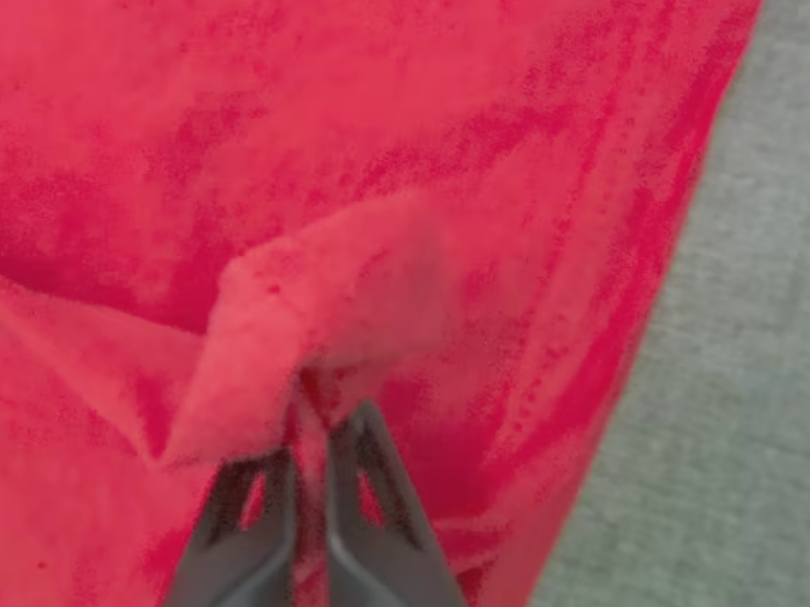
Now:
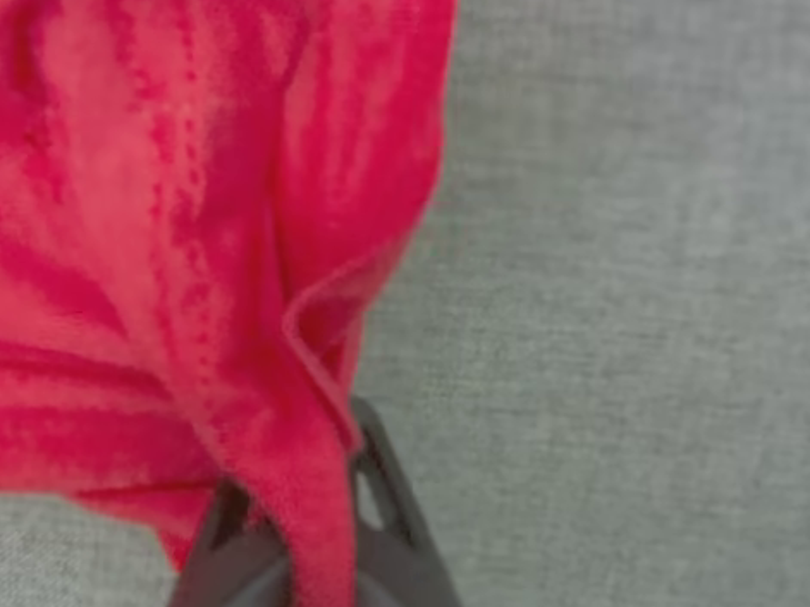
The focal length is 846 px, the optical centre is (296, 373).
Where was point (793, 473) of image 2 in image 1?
out of view
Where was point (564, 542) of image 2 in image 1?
out of view
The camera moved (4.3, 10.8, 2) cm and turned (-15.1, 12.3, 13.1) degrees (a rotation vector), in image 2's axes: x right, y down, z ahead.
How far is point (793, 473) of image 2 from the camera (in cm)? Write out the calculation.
Same point in image 1: out of view, so can't triangulate
Depth by eye ~ 14.0 cm
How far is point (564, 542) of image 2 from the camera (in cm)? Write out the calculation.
Same point in image 1: out of view, so can't triangulate
Depth by eye ~ 14.4 cm
